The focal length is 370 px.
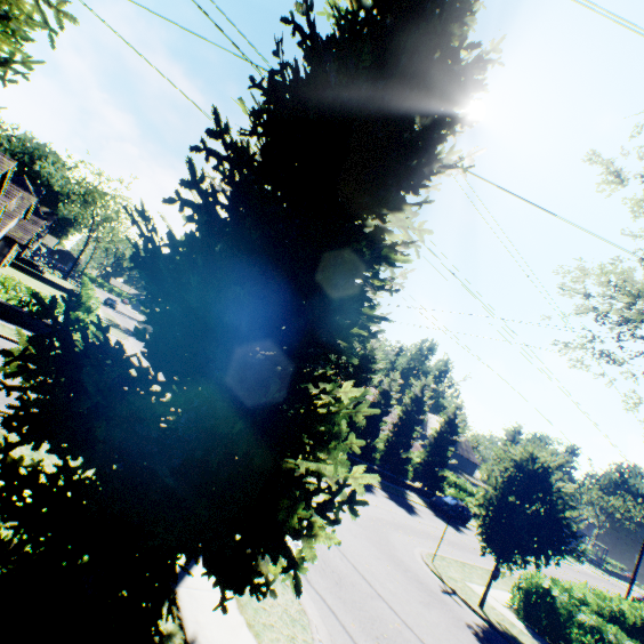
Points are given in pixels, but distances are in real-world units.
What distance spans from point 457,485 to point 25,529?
58.1m

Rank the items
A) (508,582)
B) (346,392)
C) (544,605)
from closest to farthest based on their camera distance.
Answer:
(346,392)
(544,605)
(508,582)

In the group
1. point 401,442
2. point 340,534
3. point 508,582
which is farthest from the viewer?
point 401,442

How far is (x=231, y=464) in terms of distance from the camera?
4441 mm

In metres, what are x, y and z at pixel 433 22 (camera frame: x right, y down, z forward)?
(1.38, -3.76, 4.58)

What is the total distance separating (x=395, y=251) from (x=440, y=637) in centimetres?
1057

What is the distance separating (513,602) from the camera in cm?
1577

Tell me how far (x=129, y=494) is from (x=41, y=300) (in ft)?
7.18

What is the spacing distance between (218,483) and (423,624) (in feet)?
30.9

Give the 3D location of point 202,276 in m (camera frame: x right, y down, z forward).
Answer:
(-1.56, -0.59, 4.68)

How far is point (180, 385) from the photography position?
5.29 meters

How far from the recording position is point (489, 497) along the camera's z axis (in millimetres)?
14390

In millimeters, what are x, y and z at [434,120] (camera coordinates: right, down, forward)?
(1532, -2771, 5041)

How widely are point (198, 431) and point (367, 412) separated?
2.65 metres

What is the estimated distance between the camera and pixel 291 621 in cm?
700

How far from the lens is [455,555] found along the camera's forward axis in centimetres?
2027

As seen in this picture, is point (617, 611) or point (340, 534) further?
point (617, 611)

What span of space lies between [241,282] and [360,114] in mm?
2922

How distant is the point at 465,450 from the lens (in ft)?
258

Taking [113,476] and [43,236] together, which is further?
[43,236]

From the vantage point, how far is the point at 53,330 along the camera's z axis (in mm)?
3497

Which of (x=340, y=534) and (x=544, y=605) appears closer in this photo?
(x=340, y=534)

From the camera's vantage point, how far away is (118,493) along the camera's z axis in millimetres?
3992
